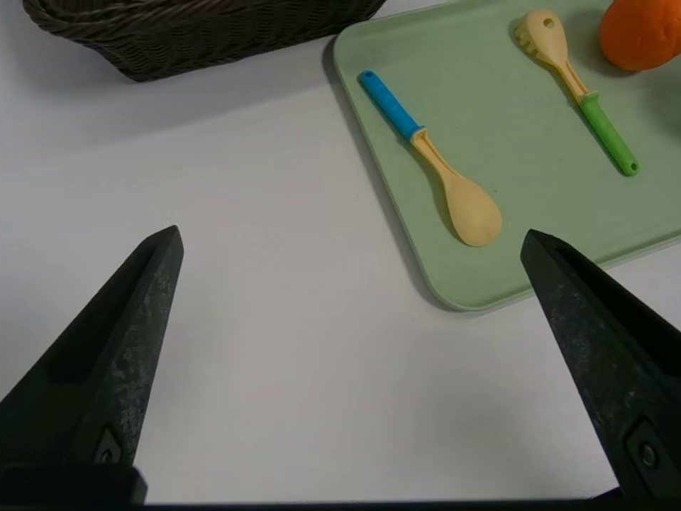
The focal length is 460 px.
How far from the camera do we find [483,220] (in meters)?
0.362

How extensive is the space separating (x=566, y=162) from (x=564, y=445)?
225 mm

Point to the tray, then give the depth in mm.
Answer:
[503,233], 368 mm

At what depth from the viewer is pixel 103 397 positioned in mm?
73

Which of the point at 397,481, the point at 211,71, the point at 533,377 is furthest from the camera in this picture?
the point at 211,71

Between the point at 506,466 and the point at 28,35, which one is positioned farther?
the point at 28,35

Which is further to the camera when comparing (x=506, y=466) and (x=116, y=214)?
(x=116, y=214)

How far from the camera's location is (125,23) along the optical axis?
0.922 feet

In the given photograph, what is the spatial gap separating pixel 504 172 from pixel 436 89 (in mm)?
95

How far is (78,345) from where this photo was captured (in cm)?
8.0

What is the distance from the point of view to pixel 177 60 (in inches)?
14.28

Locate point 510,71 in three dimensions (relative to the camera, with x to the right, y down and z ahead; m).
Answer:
(0.153, -0.166, 0.420)

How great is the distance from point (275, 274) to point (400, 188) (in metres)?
0.121

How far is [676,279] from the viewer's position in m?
0.373

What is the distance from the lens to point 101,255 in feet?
1.090

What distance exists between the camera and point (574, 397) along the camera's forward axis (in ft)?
1.099

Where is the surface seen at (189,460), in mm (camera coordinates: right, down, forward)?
(-100, 136, 295)

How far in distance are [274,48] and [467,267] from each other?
250 millimetres
